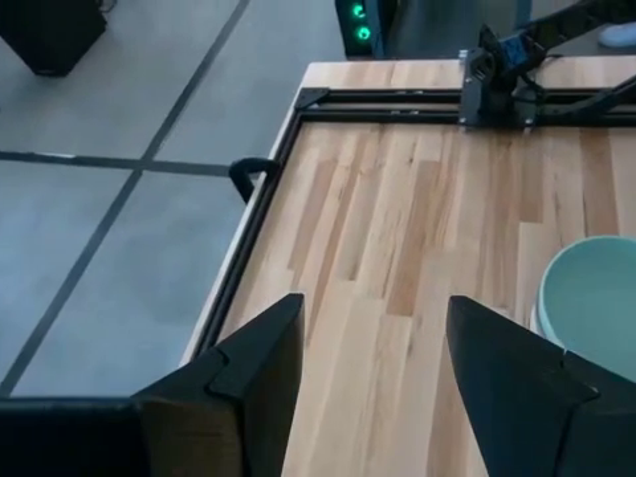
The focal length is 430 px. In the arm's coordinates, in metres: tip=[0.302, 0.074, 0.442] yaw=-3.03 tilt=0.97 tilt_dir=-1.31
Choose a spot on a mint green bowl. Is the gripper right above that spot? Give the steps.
Mint green bowl: pixel (628, 313)
Where the gripper would land: below the picture
Offset right in the picture ≈ 0.212 m
Offset up in the picture ≈ 0.145 m
Picture right, in the arm's axes = (cos(yaw), sin(yaw)) = (cos(-3.03), sin(-3.03)) = (-0.994, -0.111)
Picture up, in the arm's axes = (-sin(yaw), cos(yaw)) = (0.111, -0.994)
Move = offset right * picture right + offset up * picture up = 0.212 * (-0.994, -0.111) + 0.145 * (0.111, -0.994) = (-0.195, -0.168) m
New position = tip + move = (0.302, 0.074) + (-0.195, -0.168) = (0.107, -0.094) m
Length of the move = sqrt((-0.195)^2 + (-0.168)^2) = 0.257 m
Lined up (within 0.02 m)? 0.257 >= 0.02, so no
